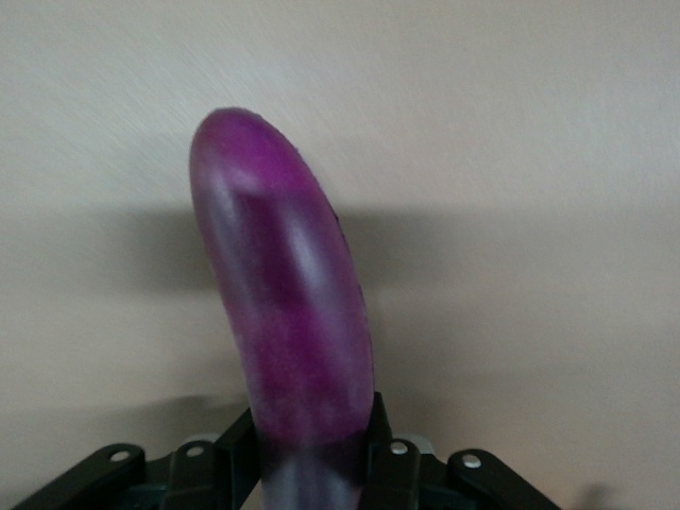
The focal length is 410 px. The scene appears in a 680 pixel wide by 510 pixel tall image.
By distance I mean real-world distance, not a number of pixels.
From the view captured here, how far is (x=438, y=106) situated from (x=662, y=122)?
10.0 centimetres

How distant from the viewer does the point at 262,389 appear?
0.108 m

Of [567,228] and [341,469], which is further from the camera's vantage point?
[567,228]

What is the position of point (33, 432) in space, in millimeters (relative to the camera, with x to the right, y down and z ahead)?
(-109, 61, 143)

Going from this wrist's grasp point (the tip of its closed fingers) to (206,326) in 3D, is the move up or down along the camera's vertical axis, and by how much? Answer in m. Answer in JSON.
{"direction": "up", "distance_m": 0.038}

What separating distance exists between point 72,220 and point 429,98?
0.425ft

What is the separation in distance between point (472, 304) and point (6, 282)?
0.166 metres

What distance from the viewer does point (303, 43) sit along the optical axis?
138mm

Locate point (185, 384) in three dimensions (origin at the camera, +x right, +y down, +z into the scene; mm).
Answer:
(-58, 46, 150)

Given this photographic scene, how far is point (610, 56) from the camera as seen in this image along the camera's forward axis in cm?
16.0

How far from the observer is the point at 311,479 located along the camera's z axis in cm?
11.1

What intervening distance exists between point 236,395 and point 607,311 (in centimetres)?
16.2

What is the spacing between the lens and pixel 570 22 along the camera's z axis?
155 mm

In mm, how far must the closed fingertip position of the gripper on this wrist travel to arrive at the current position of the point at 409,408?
38

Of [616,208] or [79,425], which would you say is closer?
[79,425]

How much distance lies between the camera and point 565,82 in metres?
0.159

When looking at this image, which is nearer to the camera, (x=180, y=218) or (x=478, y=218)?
(x=180, y=218)

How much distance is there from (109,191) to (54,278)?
3.5cm

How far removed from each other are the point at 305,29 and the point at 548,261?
130 millimetres

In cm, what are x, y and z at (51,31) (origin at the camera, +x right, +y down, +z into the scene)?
(-8.8, -6.9, 12.4)

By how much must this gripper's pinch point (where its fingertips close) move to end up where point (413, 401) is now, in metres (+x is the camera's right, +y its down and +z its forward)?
(0.039, -0.004, 0.004)

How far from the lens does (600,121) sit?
6.46 inches

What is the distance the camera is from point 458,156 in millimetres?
155

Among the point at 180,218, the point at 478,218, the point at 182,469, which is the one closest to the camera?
the point at 182,469

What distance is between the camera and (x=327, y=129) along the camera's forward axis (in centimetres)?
14.4

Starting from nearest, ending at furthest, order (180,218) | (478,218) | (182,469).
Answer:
(182,469) → (180,218) → (478,218)

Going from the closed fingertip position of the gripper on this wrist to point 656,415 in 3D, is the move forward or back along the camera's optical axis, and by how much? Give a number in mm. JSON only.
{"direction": "forward", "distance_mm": 33}
